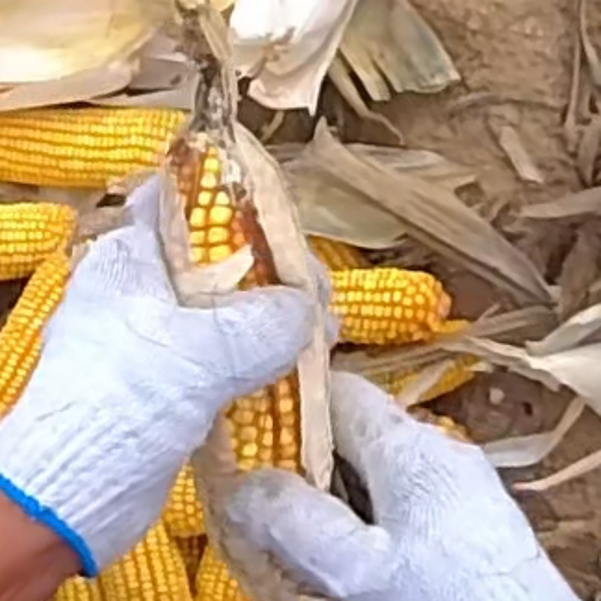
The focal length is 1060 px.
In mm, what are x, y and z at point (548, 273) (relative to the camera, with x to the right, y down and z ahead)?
(145, -16, 656)

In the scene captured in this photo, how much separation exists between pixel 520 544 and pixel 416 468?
0.131 ft

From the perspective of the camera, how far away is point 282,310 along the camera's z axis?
0.333 m

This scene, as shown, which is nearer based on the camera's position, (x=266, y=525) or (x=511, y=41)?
(x=266, y=525)

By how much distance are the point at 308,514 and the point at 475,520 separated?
54 mm

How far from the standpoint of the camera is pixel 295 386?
0.362 meters

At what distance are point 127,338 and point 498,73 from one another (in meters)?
0.413

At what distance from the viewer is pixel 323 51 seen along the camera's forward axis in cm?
65.3

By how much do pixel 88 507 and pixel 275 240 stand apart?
4.11 inches

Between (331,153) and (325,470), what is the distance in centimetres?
32.9

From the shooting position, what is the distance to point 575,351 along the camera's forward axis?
2.100ft

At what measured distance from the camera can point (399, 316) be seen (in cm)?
65.0

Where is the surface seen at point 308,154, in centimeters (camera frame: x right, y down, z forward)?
(0.4, -9.0, 66.2)

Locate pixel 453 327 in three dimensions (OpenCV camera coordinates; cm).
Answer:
(9.1, 1.6, 66.3)

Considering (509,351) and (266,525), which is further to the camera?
(509,351)

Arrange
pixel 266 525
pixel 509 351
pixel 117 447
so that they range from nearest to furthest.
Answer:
pixel 117 447 → pixel 266 525 → pixel 509 351

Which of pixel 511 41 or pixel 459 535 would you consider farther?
pixel 511 41

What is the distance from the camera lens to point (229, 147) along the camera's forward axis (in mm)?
346

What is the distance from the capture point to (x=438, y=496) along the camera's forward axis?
35.2cm

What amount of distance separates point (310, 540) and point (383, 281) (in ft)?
1.041

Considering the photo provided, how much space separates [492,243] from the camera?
648 mm

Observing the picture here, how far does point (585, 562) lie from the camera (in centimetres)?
68.2

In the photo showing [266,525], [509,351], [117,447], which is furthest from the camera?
[509,351]
